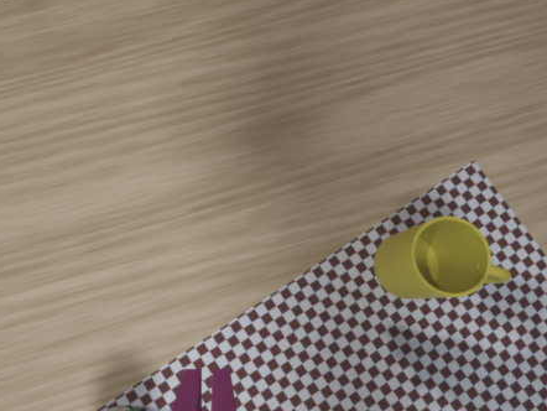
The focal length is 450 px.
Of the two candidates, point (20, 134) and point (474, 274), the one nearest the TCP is point (474, 274).
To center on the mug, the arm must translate right.
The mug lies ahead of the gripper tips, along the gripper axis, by 319 mm.
